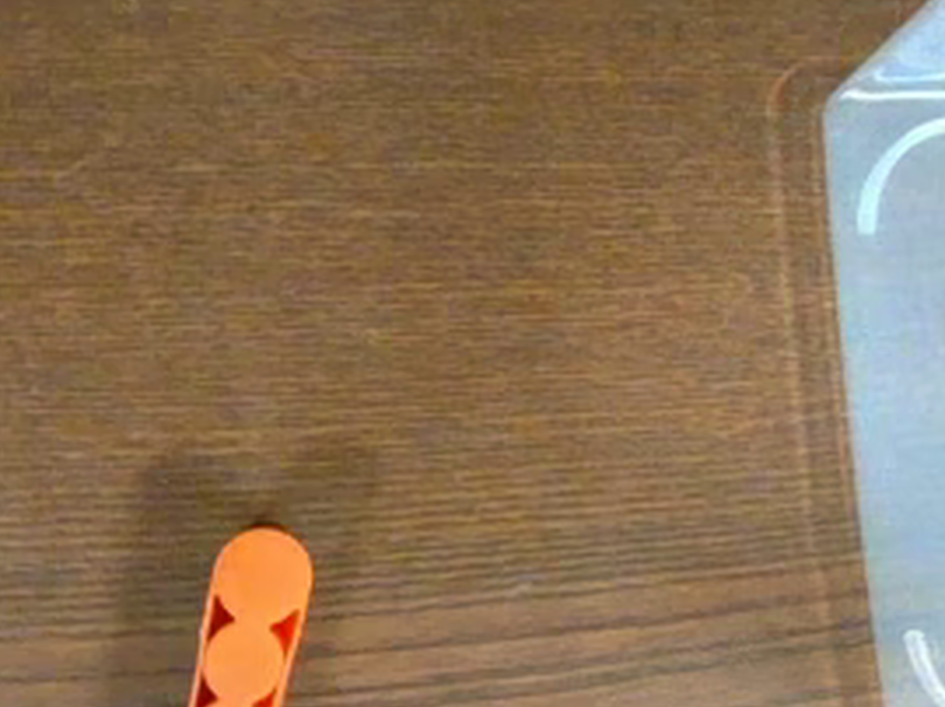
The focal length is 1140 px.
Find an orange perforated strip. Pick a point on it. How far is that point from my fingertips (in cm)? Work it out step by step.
Where the fingertips would meet: at (497, 608), depth ~ 9.5 cm
Orange perforated strip: at (243, 691), depth ~ 21.5 cm
Ahead = object depth - fingertip depth = 21.5 - 9.5 = 12.0 cm
Right of the fingertips ~ -4.9 cm
Down from the fingertips ~ 5.8 cm
Straight-line distance = sqrt(ahead**2 + right**2 + down**2) = sqrt(12.0**2 + (-4.9)**2 + 5.8**2) = 14.2 cm
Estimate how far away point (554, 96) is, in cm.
27.1
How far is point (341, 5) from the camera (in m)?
0.270
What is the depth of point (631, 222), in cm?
26.7
